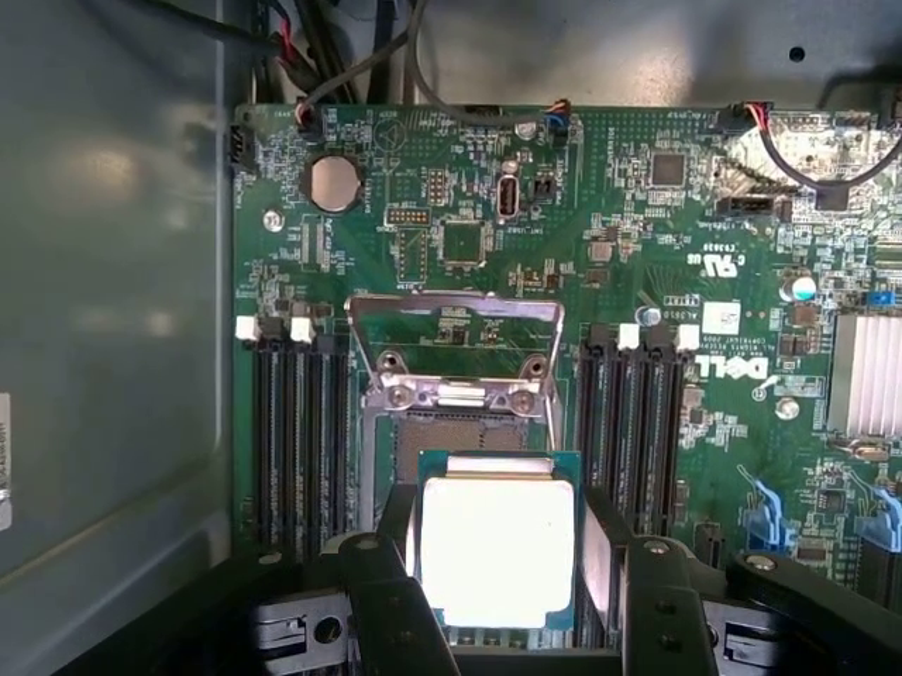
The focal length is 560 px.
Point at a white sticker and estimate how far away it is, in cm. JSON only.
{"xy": [722, 317], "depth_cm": 20.2}
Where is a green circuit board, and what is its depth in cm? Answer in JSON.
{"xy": [637, 226], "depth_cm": 20.1}
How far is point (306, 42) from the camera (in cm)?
21.7
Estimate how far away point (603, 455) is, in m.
0.207
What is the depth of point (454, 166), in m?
0.204
